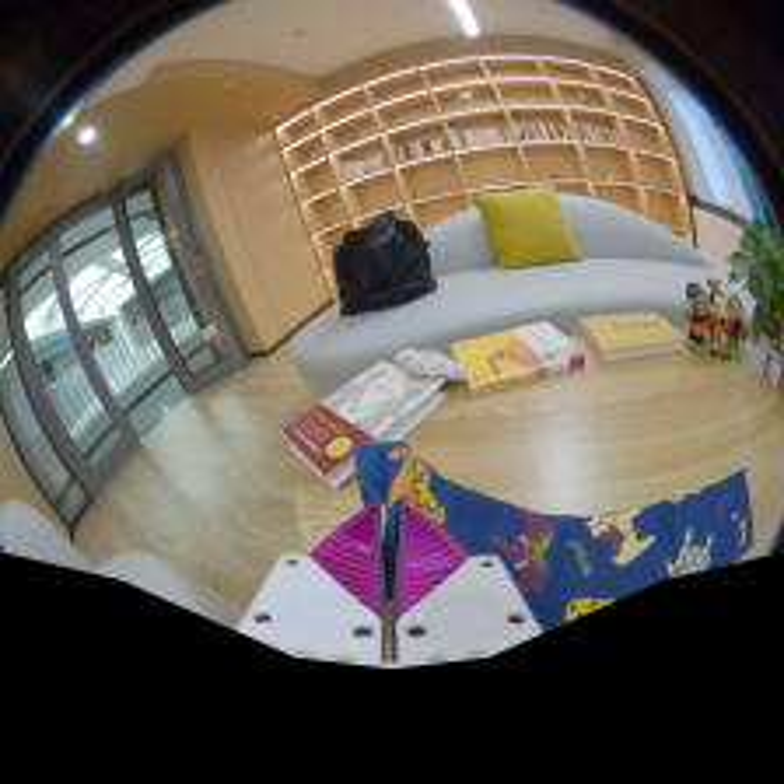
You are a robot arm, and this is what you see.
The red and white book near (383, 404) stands 4.1 centimetres high.
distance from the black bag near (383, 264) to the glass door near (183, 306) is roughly 217.4 centimetres
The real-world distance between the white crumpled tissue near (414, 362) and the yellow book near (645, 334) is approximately 43.0 centimetres.
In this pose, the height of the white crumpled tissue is 6.5 centimetres.
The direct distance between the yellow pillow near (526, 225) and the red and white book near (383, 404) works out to 113.1 centimetres.
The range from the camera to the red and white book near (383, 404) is 44.0 centimetres.
